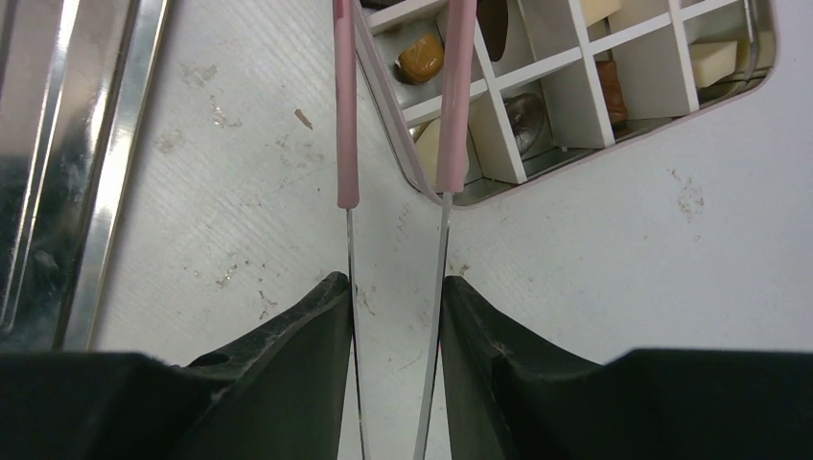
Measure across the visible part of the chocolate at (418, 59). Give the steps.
Real size: about 1.8 cm
Opposite edges: (410, 47), (432, 77)
Apparent size = sqrt((432 - 410)^2 + (77 - 47)^2) = 37 px
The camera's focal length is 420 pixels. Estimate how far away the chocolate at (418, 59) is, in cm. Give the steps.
Distance from the camera = focal length * real size / apparent size = 420 * 1.8 / 37 = 20.4 cm
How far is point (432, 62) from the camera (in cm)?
20.6
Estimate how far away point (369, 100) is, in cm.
22.5
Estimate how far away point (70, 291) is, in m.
0.218
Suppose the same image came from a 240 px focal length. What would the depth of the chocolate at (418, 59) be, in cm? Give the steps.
Distance from the camera = focal length * real size / apparent size = 240 * 1.8 / 37 = 11.7 cm
